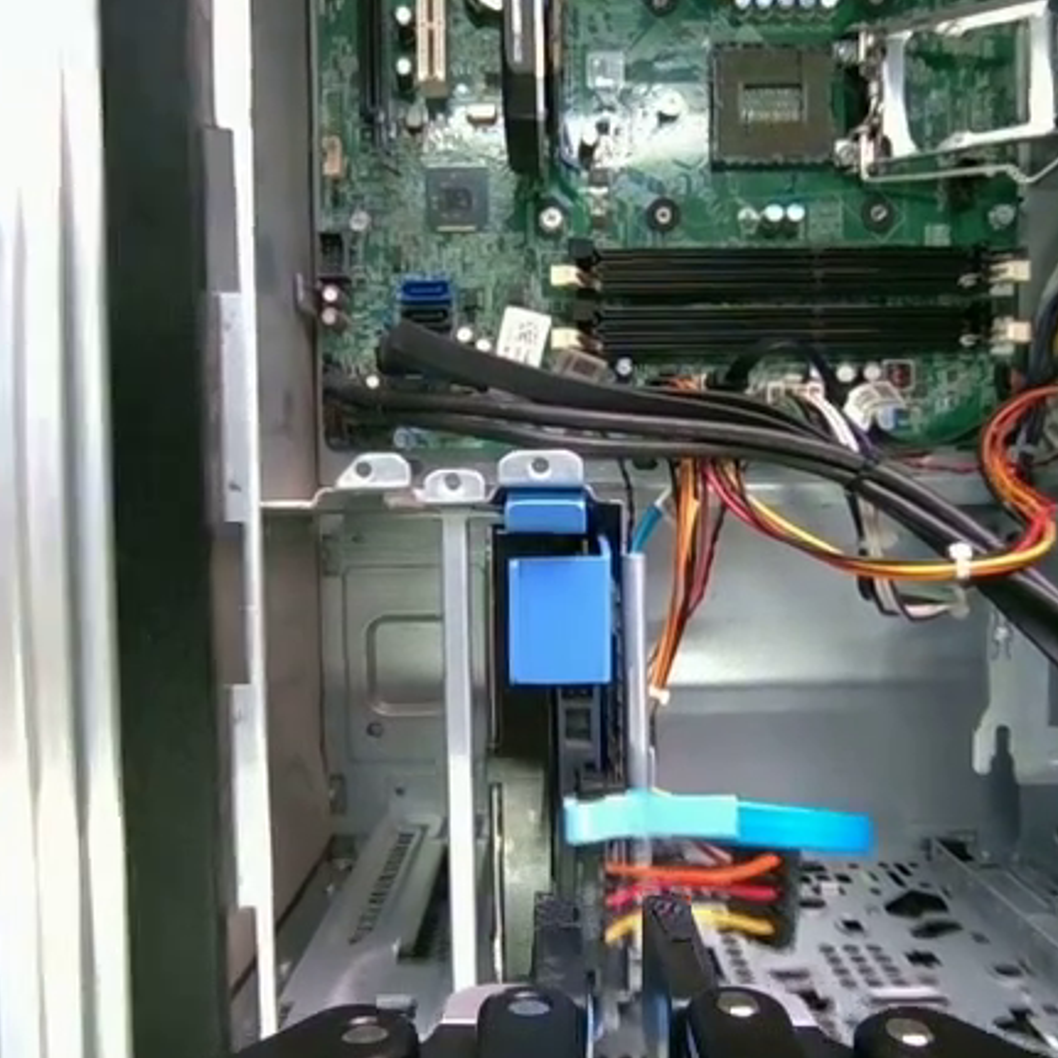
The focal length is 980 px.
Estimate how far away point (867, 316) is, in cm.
33.2
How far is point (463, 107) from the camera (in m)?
0.335
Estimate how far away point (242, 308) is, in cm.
18.7
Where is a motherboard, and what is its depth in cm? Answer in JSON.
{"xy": [589, 173], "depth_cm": 33.6}
